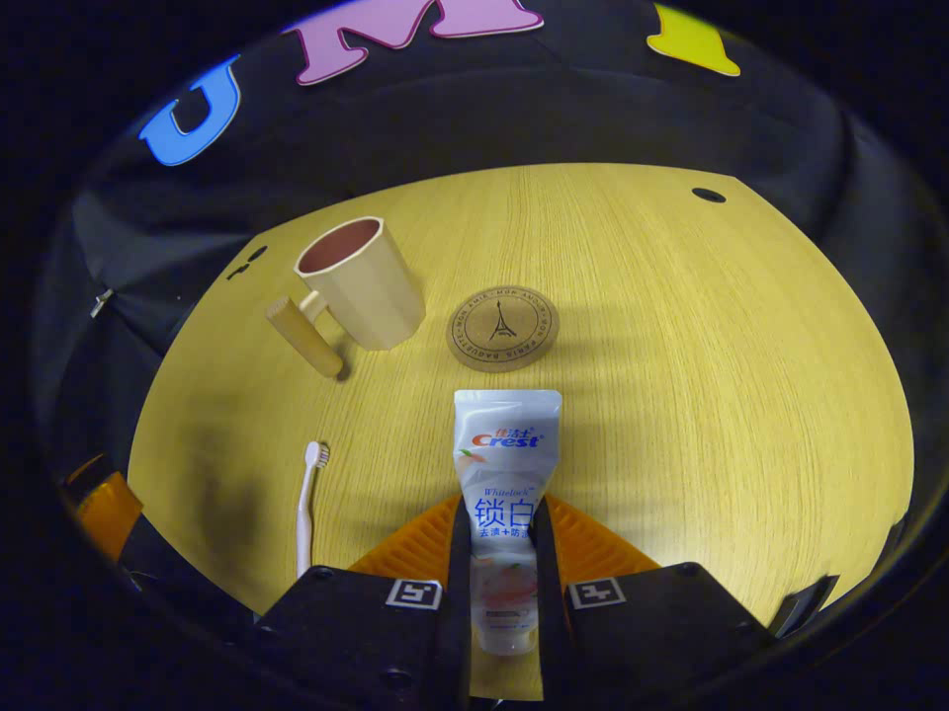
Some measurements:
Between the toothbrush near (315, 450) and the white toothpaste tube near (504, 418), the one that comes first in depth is the white toothpaste tube.
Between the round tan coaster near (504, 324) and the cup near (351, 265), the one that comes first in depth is the cup.
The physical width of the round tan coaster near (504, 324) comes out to 9.0 cm.
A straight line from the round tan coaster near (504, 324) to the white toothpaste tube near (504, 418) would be 13.5 cm long.
